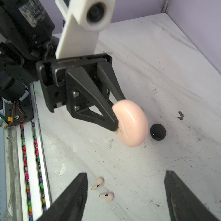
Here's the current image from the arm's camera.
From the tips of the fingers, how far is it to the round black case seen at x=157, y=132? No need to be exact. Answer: 0.30 m
